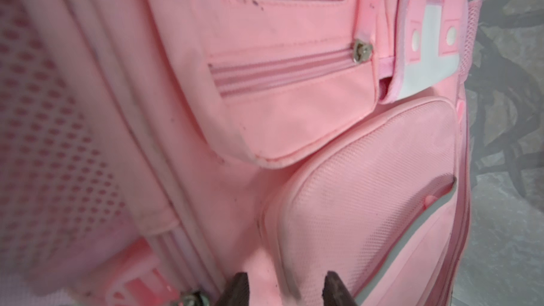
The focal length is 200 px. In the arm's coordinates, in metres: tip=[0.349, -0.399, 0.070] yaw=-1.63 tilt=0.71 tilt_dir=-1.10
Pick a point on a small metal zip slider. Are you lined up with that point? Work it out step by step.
Small metal zip slider: pixel (362, 48)
Going straight down, the gripper lands at: (282, 279)
Gap right in the picture ≈ 0.048 m
Gap up in the picture ≈ 0.108 m
Picture right, in the arm's axes = (cos(yaw), sin(yaw)) = (cos(-1.63), sin(-1.63)) = (-0.059, -0.998)
Picture up, in the arm's axes = (-sin(yaw), cos(yaw)) = (0.998, -0.059)
Move = gap right * picture right + gap up * picture up = 0.048 * (-0.059, -0.998) + 0.108 * (0.998, -0.059) = (0.105, -0.054) m
New position = tip + move = (0.349, -0.399) + (0.105, -0.054) = (0.454, -0.453) m
Distance to move = sqrt(0.105^2 + (-0.054)^2) = 0.118 m
Lined up (within 0.02 m)? 0.118 >= 0.02, so no
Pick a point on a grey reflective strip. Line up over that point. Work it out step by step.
Grey reflective strip: pixel (443, 200)
Going straight down, the gripper lands at: (282, 279)
Gap right in the picture ≈ 0.184 m
Gap up in the picture ≈ 0.008 m
Picture right, in the arm's axes = (cos(yaw), sin(yaw)) = (cos(-1.63), sin(-1.63)) = (-0.059, -0.998)
Picture up, in the arm's axes = (-sin(yaw), cos(yaw)) = (0.998, -0.059)
Move = gap right * picture right + gap up * picture up = 0.184 * (-0.059, -0.998) + 0.008 * (0.998, -0.059) = (-0.003, -0.184) m
New position = tip + move = (0.349, -0.399) + (-0.003, -0.184) = (0.346, -0.583) m
Distance to move = sqrt((-0.003)^2 + (-0.184)^2) = 0.184 m
Lined up before moving (within 0.02 m)? 0.184 >= 0.02, so no
